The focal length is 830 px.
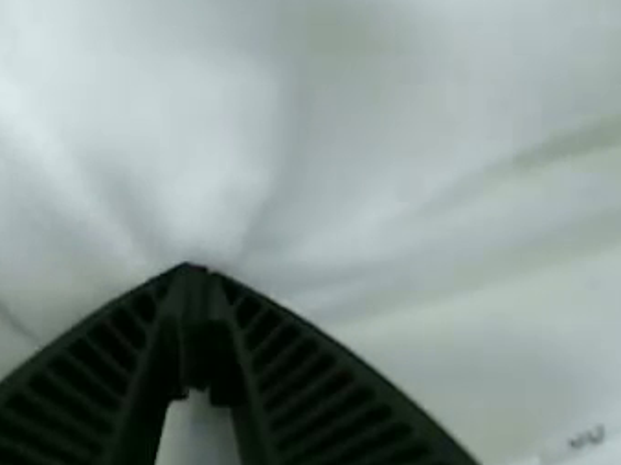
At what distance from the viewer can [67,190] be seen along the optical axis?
5.09 inches

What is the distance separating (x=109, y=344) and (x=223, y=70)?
45mm

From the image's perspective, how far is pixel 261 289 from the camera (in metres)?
0.14

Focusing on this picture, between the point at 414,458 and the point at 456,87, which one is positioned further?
the point at 456,87

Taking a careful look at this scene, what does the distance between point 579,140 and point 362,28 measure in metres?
0.04

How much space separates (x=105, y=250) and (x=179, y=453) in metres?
0.04

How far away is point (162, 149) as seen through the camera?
0.427ft

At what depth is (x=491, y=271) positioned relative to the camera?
139 millimetres

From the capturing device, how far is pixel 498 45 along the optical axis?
0.13 meters

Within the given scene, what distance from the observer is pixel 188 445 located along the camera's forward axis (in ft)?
0.48

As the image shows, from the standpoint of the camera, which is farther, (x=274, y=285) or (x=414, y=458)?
(x=274, y=285)

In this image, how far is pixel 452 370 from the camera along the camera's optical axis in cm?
14.1

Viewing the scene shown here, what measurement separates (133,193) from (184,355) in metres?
0.03

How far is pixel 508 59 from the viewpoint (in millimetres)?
130

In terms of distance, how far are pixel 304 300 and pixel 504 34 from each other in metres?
0.05

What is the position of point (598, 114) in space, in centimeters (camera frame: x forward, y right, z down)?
(13.3, 4.5, -1.9)

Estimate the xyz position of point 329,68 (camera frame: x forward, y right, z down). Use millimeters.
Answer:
(128, 3, -25)

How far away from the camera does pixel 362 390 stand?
113 mm

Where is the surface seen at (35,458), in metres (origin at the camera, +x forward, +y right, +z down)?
(0.100, -0.033, 0.027)
